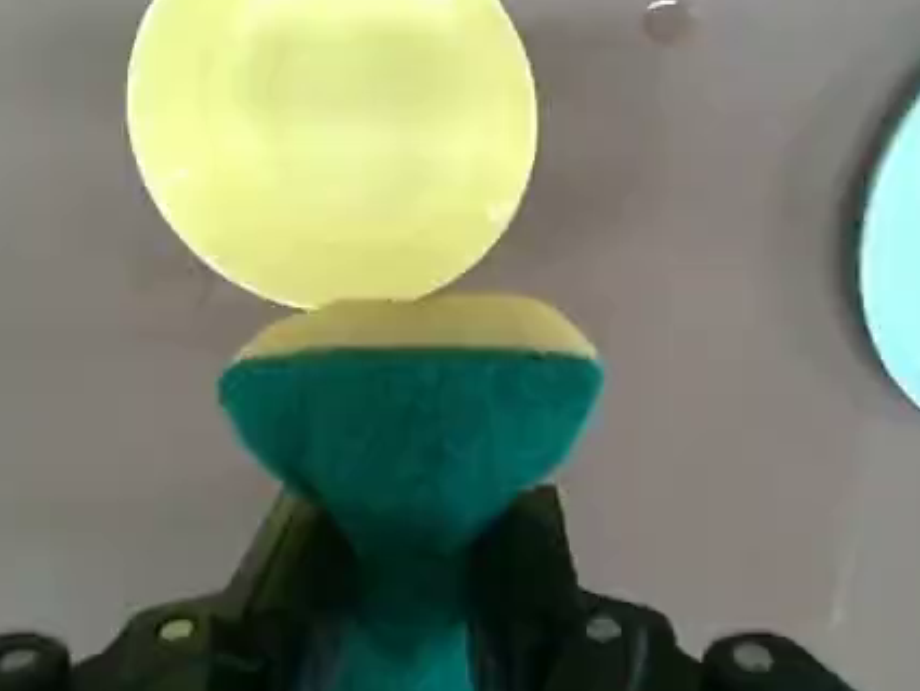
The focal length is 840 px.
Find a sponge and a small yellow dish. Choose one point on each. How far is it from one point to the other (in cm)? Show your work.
Sponge: pixel (405, 453), depth ≈ 12.6 cm
Small yellow dish: pixel (332, 102), depth ≈ 28.0 cm
Offset in the image plane ≈ 9.0 cm
Depth offset = 28.0 - 12.6 = 15.4 cm
Total distance = √(offset in the image plane² + depth offset²) = √(9.0² + 15.4²) = 17.8 cm
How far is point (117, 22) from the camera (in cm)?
27.9
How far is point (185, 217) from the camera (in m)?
0.256
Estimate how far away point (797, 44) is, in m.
0.284
